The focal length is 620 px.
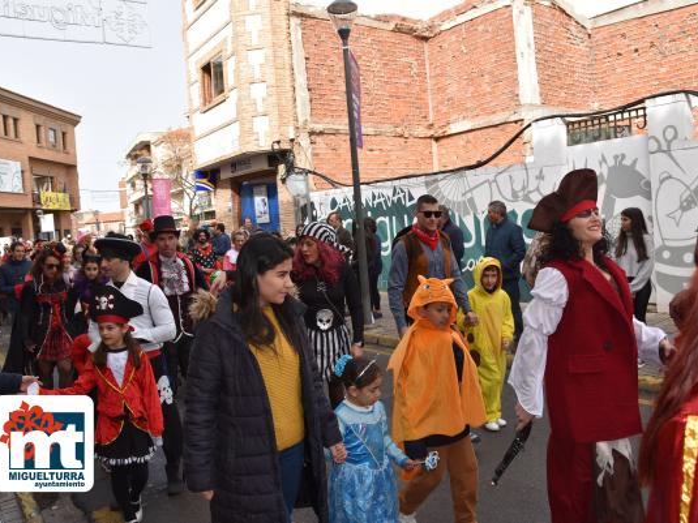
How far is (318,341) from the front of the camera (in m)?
4.66

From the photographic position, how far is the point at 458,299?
5.40 meters

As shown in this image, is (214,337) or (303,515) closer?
(214,337)

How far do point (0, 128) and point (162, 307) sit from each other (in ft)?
163

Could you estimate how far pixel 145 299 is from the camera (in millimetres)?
4649

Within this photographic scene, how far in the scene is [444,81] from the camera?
18757mm

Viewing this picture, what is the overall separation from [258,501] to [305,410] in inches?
17.8

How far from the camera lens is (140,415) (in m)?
4.10

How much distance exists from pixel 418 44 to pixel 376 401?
17.5 meters

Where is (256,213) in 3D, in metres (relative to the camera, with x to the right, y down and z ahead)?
(-3.01, -1.57, 20.11)

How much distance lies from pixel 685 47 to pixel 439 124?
6939 mm

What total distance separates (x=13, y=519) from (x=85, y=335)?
1.40 meters

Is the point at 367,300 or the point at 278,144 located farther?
the point at 278,144

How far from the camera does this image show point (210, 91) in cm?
1991

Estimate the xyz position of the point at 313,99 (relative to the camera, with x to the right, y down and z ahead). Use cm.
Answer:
(-99, -454, 1735)

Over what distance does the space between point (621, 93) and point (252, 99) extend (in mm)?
10504

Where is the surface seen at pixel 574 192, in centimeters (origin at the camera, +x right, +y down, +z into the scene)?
(113, -35, 307)

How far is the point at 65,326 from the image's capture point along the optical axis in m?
6.90

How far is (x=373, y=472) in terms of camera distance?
324 cm

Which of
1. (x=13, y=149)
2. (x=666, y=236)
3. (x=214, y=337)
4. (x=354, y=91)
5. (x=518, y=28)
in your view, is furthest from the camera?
(x=13, y=149)

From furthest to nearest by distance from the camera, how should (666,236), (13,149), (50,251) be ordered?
(13,149), (666,236), (50,251)

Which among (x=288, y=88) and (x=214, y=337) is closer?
(x=214, y=337)

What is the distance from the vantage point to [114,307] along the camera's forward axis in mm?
4063
